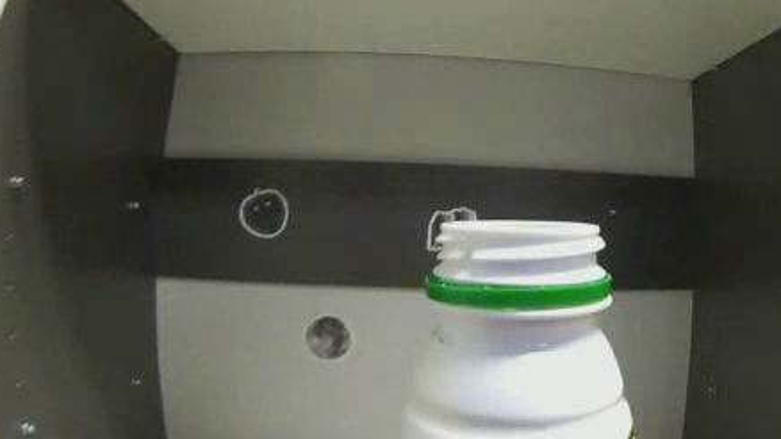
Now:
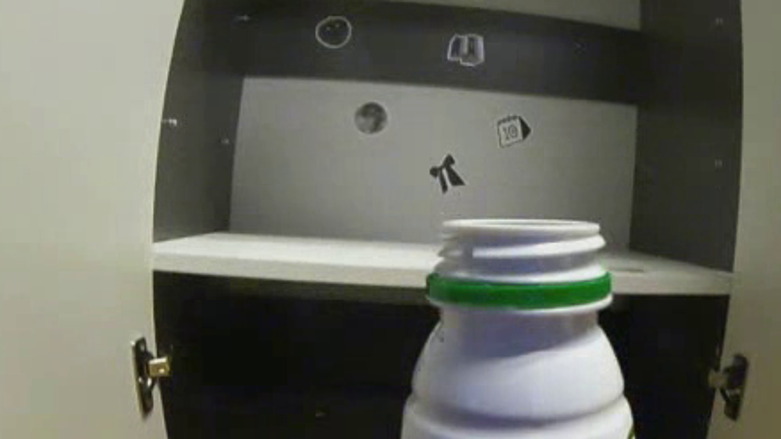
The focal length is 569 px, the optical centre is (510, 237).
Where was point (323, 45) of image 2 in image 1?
[252, 234]
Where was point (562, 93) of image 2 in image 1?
hidden
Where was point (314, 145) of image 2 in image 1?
[259, 378]
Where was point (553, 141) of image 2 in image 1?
hidden
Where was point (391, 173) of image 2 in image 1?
[364, 412]
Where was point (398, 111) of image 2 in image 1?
[364, 326]
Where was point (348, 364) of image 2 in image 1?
out of view
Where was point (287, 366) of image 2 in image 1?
out of view
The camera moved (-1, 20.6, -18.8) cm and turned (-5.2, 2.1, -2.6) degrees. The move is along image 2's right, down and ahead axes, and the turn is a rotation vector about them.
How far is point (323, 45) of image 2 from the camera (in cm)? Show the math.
Match in image 1: (252, 234)
Lens distortion: too large to triangulate
Depth: about 62.0 cm
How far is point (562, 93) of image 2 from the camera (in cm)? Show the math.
Match in image 1: hidden, so can't triangulate
Depth: about 69.0 cm
